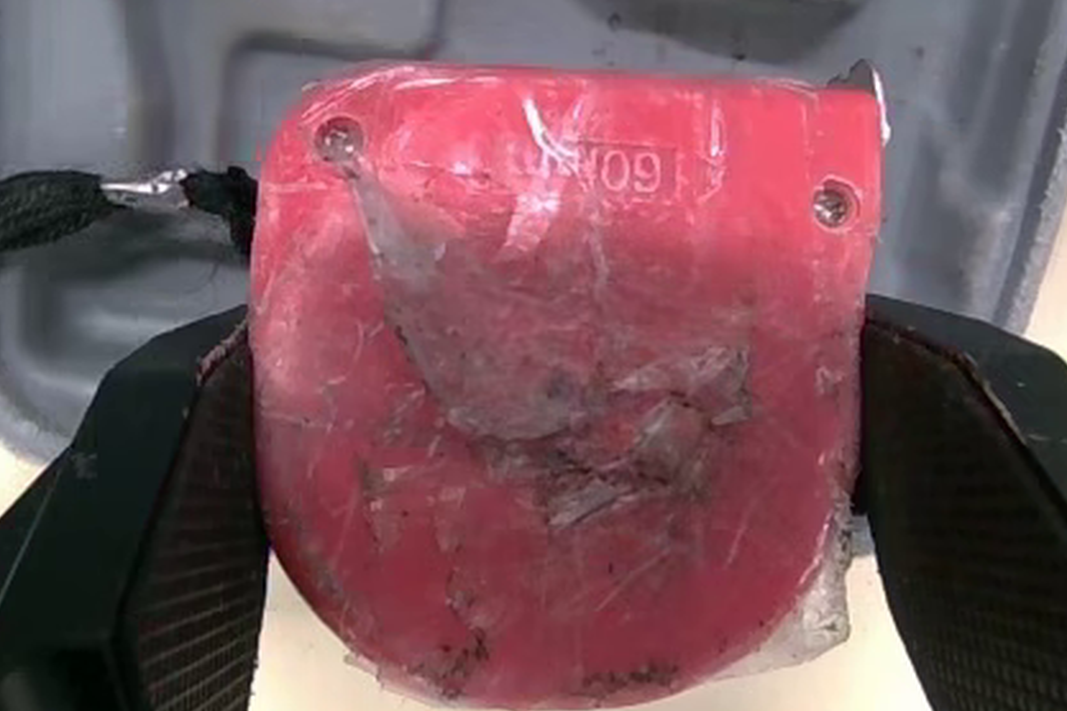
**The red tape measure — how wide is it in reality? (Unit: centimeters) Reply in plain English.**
The true width of the red tape measure is 5.3 cm.

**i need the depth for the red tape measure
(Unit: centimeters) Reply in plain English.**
From the lens, the red tape measure is about 8.5 cm away.

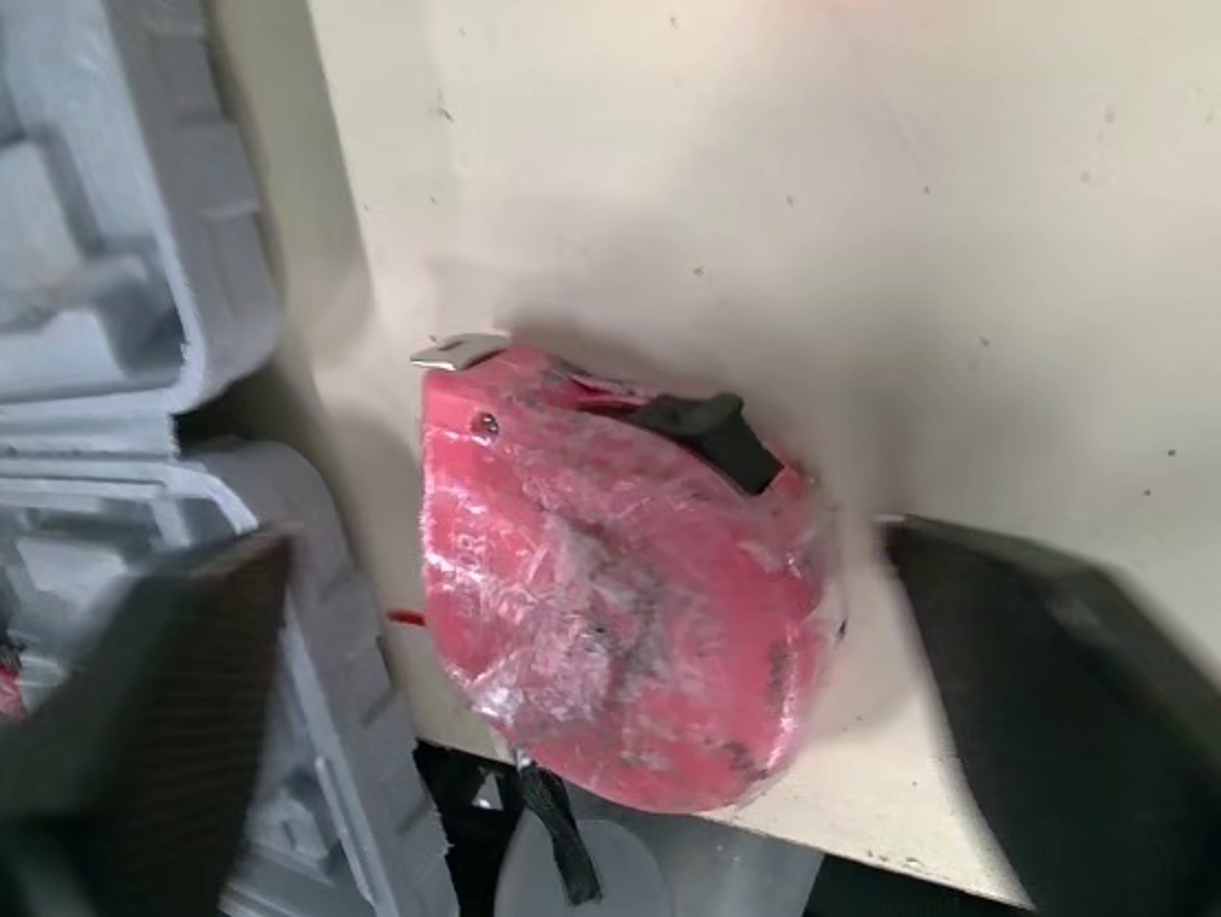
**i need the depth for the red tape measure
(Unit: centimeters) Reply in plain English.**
From the lens, the red tape measure is about 10.2 cm away.

